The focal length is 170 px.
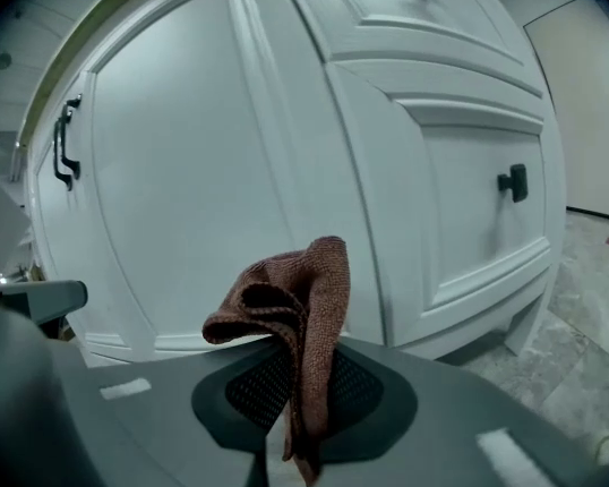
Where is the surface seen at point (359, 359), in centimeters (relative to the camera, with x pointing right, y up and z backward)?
(2.6, -5.6, -7.0)

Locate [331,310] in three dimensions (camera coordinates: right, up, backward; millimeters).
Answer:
(14, -35, -85)

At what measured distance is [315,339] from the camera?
8.4 cm

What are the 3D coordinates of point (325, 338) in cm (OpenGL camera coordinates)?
(1.1, -5.1, -8.3)

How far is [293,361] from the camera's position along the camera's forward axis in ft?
0.295

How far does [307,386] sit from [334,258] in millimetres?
77

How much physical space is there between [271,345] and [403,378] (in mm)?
69

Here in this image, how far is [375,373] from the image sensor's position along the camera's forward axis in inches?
2.27

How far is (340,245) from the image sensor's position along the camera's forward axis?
9.0 centimetres

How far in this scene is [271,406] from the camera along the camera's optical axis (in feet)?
0.238

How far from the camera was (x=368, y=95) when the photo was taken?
90 millimetres

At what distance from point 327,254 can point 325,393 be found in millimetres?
83

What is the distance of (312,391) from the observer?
79 mm

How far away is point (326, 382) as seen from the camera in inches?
3.19

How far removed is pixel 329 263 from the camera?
0.088 m

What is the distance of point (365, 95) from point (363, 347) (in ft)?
0.510
